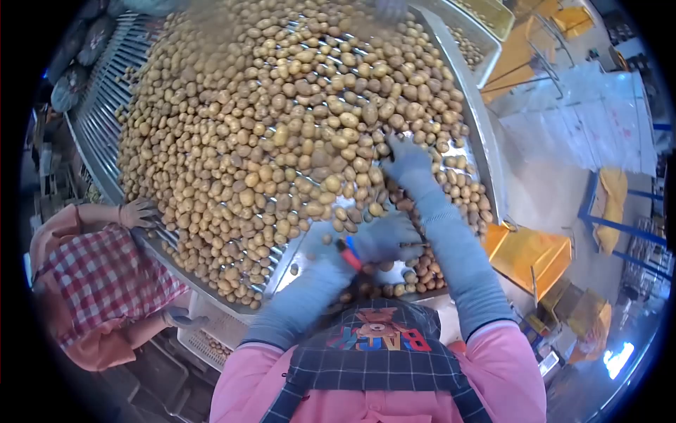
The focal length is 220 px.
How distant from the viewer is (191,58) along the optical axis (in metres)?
0.348

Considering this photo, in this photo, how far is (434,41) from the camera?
0.406m

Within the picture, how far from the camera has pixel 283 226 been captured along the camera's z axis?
482mm

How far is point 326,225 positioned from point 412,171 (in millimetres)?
236

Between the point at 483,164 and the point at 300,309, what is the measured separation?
0.536 meters

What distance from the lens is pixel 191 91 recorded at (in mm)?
383

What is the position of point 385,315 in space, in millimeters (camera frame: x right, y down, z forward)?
(58, 191, 336)

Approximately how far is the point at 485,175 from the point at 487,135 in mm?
108

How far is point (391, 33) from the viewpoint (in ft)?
1.362

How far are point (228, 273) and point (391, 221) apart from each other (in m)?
0.438

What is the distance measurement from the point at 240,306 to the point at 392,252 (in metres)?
0.466

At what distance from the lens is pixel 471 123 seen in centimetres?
45.3

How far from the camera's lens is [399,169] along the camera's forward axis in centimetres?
39.9

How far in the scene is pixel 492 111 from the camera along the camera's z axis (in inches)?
52.15

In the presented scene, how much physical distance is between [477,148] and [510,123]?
128.6cm

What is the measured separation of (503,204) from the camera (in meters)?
0.496

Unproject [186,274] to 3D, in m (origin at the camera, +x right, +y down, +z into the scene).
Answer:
(-0.496, 0.211, 0.489)

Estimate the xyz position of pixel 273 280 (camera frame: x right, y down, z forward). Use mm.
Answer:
(-211, 210, 540)
